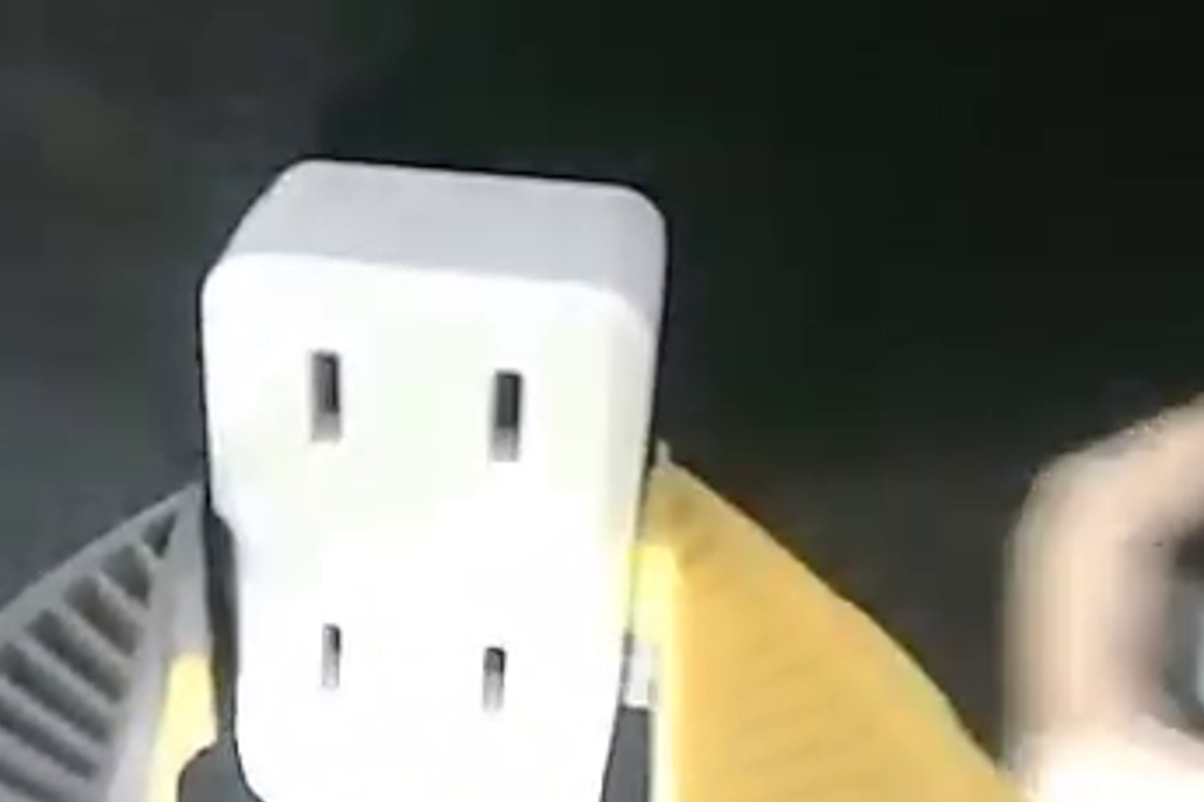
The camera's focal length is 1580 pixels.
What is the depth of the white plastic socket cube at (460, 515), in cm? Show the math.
Physical size: about 3.3 cm
Edge pixels: (210, 493), (635, 532)
Size in pixels = sqrt((635 - 210)^2 + (532 - 493)^2) = 427 px
Depth = focal length * physical size / size in pixels = 1580 * 3.3 / 427 = 12.2 cm
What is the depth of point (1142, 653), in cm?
14.4
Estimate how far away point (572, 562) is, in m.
0.12
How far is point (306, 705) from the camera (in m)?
0.13
